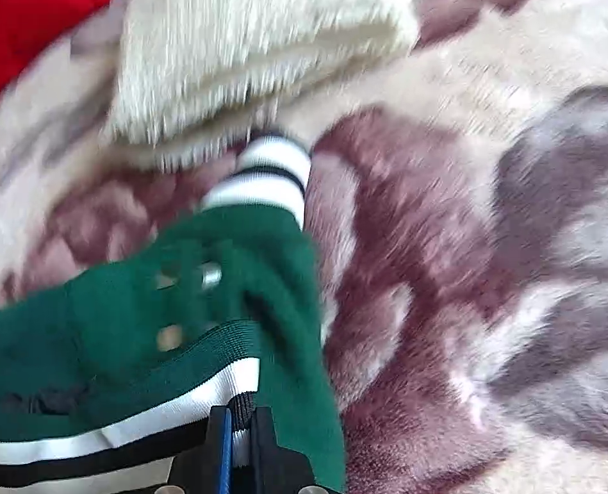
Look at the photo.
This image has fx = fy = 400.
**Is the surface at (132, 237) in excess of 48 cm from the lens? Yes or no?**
no

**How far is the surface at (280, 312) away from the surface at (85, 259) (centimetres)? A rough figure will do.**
Straight line: 29 cm.

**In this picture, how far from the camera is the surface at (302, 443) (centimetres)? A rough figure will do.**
Close to 13 cm.

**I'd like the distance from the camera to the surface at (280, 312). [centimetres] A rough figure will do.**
15 cm from the camera.

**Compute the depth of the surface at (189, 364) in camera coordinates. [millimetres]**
I'd say 123 mm.

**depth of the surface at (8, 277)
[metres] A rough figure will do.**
Around 0.40 m.

